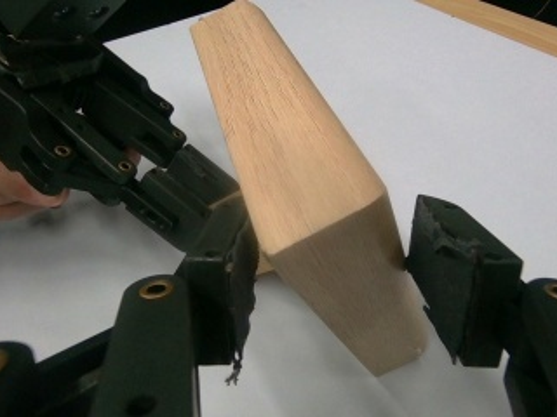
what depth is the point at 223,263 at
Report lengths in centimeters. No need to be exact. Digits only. 7
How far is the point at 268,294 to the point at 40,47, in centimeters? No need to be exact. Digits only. 15
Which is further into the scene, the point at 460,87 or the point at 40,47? point at 460,87
